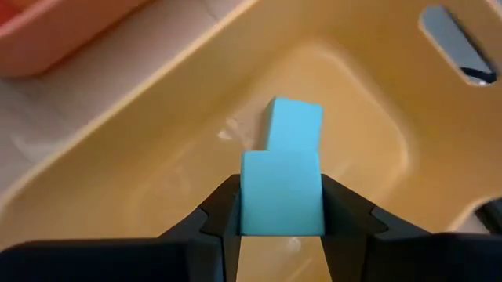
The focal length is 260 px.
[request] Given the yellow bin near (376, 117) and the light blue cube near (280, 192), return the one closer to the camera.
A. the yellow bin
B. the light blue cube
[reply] B.
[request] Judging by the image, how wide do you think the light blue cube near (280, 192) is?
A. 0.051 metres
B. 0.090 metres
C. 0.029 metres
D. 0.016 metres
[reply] C.
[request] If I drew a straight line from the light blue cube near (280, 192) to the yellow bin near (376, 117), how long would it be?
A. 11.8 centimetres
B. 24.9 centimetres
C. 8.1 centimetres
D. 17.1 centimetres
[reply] A.
